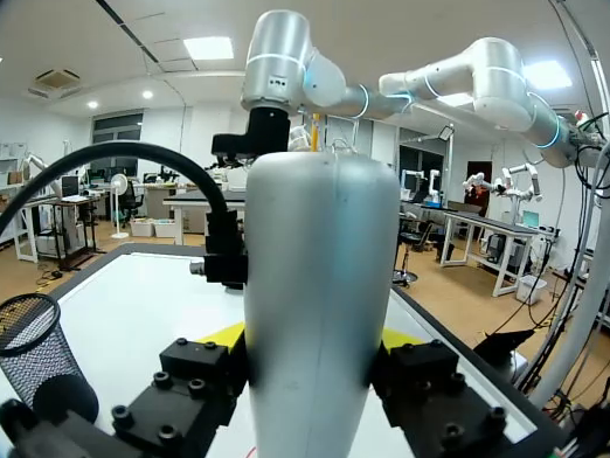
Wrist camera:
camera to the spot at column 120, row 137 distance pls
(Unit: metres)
I'd say 4.3 m.

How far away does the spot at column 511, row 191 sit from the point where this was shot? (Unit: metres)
2.4 m.

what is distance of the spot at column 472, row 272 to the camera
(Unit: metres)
The spot at column 472, row 272 sits about 2.8 m away.

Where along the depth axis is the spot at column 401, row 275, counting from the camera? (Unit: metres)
The depth is 2.5 m.

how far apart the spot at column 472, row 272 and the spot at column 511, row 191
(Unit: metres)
1.3 m or so.

